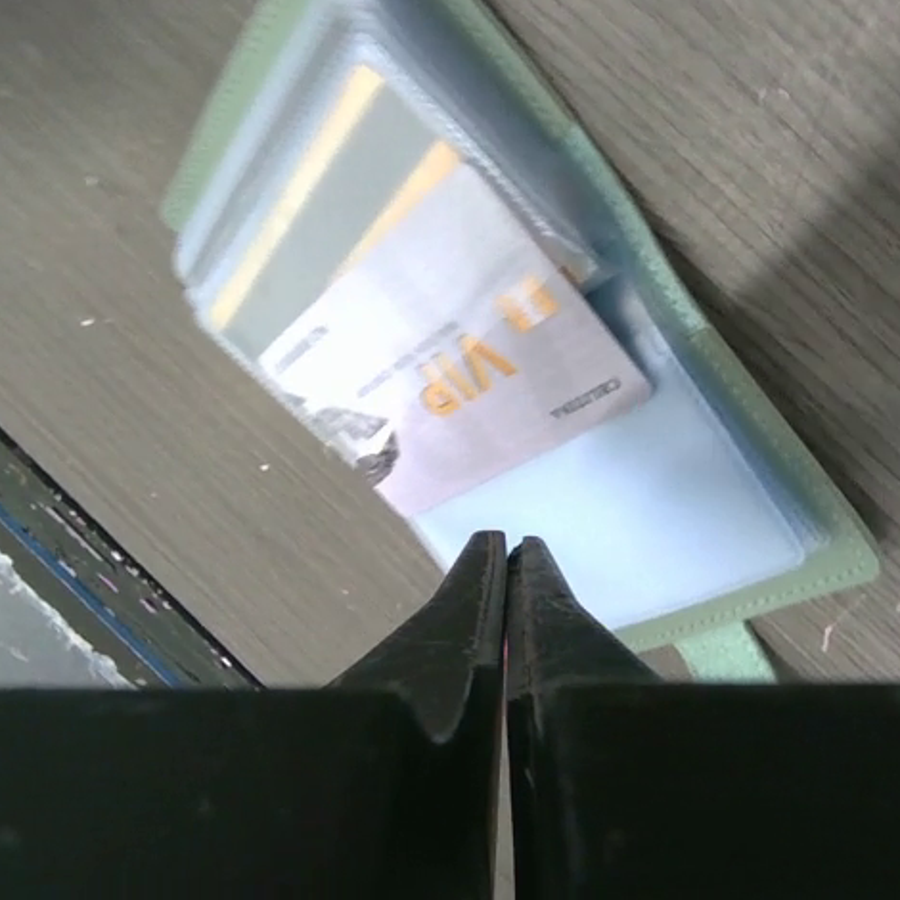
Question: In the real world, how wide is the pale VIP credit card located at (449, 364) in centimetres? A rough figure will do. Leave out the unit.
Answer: 5

